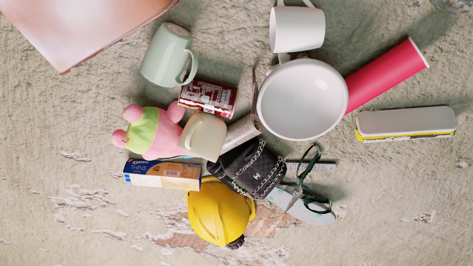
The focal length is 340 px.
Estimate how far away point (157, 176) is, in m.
0.902
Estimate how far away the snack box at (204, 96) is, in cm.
73.6
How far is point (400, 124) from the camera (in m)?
0.735
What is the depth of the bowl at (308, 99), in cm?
67.8
